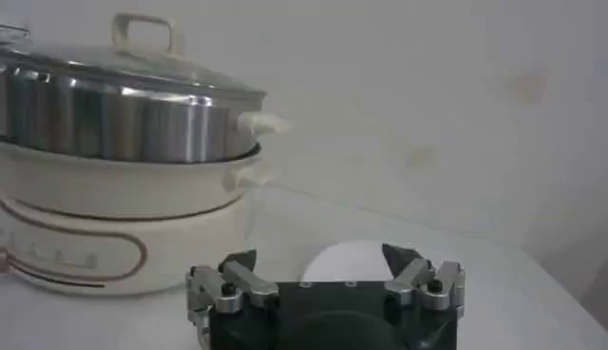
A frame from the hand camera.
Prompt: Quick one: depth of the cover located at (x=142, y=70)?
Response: 258mm.

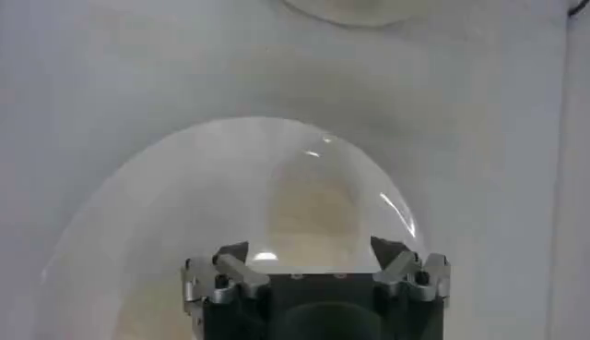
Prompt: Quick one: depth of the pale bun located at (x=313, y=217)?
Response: 267mm.

